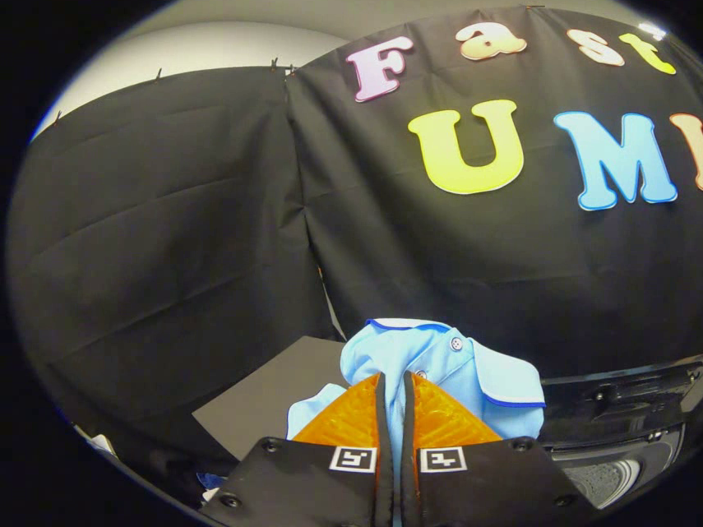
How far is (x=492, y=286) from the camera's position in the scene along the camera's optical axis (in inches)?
27.86

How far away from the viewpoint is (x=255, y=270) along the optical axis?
86.0cm

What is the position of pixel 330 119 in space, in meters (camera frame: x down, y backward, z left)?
(-0.597, -0.851, 0.103)

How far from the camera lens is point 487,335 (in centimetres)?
75.6

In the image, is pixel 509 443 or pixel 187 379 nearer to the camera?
pixel 509 443

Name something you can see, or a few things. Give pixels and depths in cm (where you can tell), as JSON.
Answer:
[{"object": "dark board", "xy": [262, 397], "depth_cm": 35.5}, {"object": "light blue shirt", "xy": [444, 360]}, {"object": "washer", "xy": [624, 422]}, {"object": "drum", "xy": [608, 478]}]

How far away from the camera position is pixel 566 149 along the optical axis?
47.6 cm

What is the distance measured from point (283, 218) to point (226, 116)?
50.6 centimetres

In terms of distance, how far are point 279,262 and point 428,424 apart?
0.879 metres

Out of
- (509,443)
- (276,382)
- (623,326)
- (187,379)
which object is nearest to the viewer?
(509,443)

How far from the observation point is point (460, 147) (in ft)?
2.188

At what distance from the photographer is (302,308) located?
96.2 cm

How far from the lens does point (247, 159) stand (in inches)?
32.42

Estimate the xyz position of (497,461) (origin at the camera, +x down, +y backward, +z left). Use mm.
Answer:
(67, -48, -38)

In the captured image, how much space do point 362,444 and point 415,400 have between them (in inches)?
1.52

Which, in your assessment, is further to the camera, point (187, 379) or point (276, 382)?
point (187, 379)

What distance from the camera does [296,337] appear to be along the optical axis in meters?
0.942

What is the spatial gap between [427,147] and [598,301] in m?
0.727
